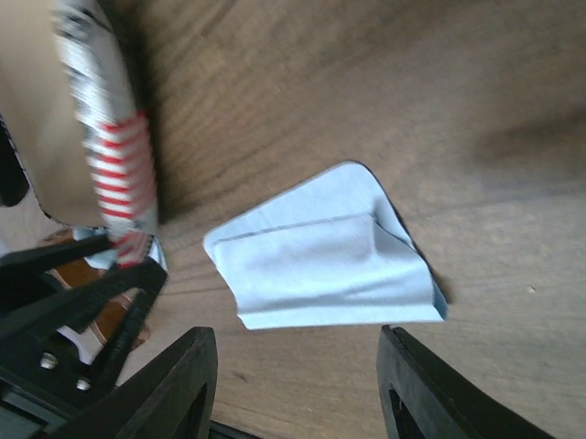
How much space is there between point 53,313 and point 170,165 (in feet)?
0.322

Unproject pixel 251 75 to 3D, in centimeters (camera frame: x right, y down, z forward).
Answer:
(-1.6, -5.9, 14.6)

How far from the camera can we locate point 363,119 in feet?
0.418

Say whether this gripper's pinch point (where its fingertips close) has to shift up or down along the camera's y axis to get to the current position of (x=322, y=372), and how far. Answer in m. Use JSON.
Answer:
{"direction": "down", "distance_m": 0.064}

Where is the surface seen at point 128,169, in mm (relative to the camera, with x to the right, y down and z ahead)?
(-80, -25, 175)

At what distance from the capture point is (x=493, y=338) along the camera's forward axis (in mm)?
141

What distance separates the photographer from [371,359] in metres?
0.193

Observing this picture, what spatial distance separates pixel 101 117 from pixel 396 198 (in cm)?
13.2

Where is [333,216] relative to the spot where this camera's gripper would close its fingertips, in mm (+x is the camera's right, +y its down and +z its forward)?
(17, -36, 63)

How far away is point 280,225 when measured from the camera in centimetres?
18.1

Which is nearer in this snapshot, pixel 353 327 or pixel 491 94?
pixel 491 94

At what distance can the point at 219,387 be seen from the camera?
354mm

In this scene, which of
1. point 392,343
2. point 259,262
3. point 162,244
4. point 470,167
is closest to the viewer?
point 392,343

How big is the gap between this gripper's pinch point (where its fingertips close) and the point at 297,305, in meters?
0.107

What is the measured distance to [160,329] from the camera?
370 millimetres

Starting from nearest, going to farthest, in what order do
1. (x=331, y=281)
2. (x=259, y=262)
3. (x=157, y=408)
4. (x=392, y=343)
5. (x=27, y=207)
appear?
1. (x=157, y=408)
2. (x=392, y=343)
3. (x=331, y=281)
4. (x=259, y=262)
5. (x=27, y=207)

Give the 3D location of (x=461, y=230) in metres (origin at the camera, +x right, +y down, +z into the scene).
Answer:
(0.060, 0.004, 0.127)

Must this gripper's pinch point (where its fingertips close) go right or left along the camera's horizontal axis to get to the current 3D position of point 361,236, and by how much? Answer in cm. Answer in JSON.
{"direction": "right", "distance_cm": 2.8}

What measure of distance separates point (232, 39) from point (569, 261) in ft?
0.472

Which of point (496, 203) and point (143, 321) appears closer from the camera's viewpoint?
point (496, 203)

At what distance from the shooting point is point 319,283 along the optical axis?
0.182m

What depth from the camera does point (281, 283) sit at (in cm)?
20.1

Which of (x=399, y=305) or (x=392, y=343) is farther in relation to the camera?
(x=399, y=305)

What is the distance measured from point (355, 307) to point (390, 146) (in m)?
0.080

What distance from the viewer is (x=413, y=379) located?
0.244ft

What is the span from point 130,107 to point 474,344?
0.618ft
